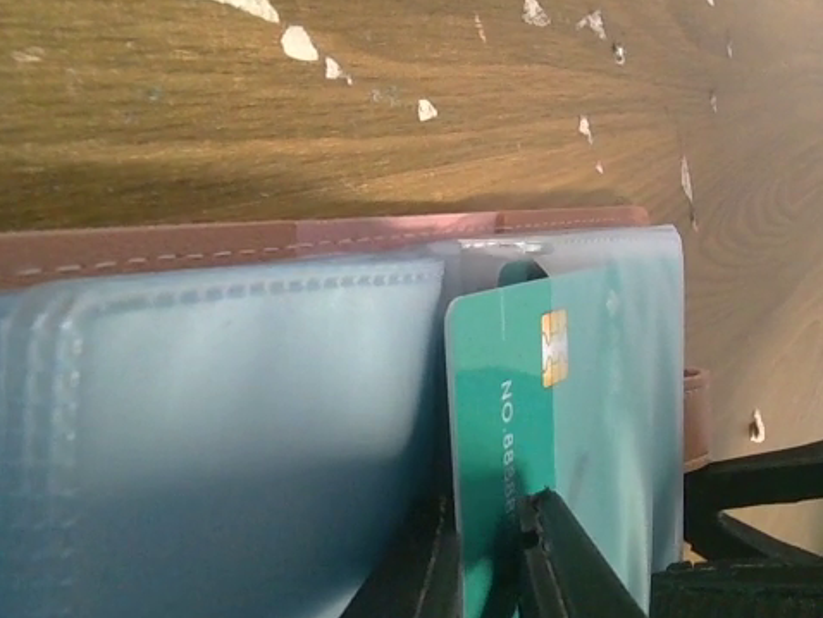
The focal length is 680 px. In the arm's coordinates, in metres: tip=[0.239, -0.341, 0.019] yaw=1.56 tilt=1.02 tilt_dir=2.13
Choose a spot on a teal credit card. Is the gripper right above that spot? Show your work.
Teal credit card: at (532, 350)
Where the gripper would land: (488, 538)
Gap right in the picture ≈ 0.002 m
Gap up in the picture ≈ 0.026 m
Picture right, in the arm's axes = (cos(yaw), sin(yaw)) = (cos(1.56), sin(1.56)) = (0.011, 1.000)
Picture up, in the arm's axes = (-sin(yaw), cos(yaw)) = (-1.000, 0.011)
Move = gap right * picture right + gap up * picture up = 0.002 * (0.011, 1.000) + 0.026 * (-1.000, 0.011) = (-0.026, 0.002) m
Goal = tip + move = (0.239, -0.341) + (-0.026, 0.002) = (0.213, -0.339) m
Length of the move = sqrt((-0.026)^2 + 0.002^2) = 0.026 m
Lined up (within 0.02 m)? 0.026 >= 0.02, so no
